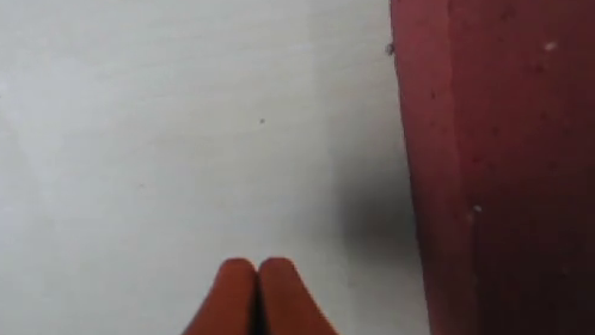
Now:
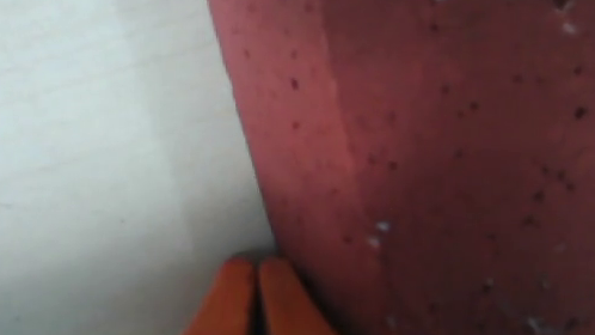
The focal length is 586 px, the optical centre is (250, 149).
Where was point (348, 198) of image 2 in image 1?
moved
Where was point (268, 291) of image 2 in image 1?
on the gripper
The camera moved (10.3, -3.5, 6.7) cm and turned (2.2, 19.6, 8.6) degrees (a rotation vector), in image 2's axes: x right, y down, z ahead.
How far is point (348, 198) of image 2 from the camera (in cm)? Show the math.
In image 1: it moved, so can't triangulate
Depth ≈ 7.8 cm
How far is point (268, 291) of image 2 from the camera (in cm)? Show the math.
In image 1: it moves with the camera, so can't triangulate
Depth ≈ 10.0 cm
